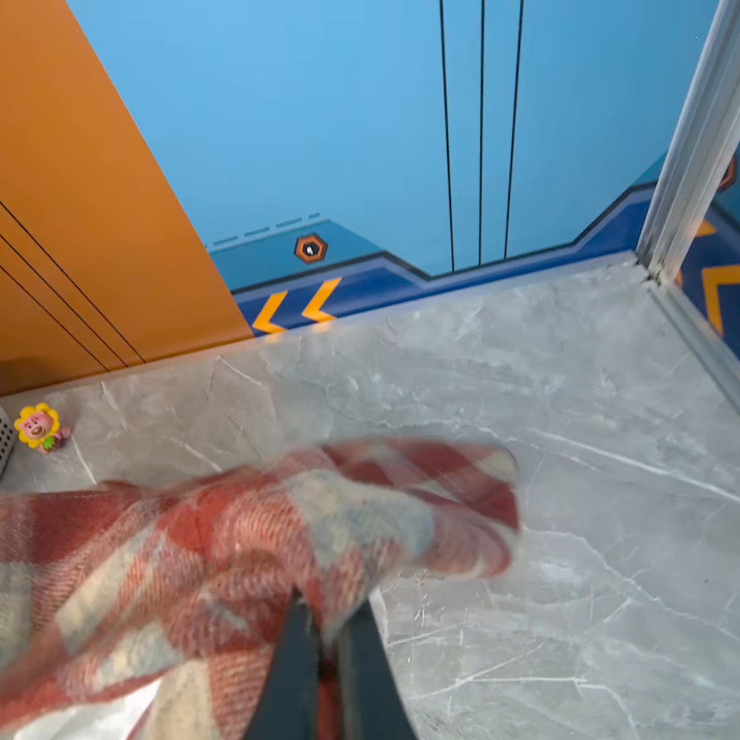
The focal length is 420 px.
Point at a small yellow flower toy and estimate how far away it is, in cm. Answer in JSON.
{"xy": [37, 425], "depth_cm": 59.8}
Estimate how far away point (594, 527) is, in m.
0.384
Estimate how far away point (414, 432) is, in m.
0.487
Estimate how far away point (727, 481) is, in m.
0.378
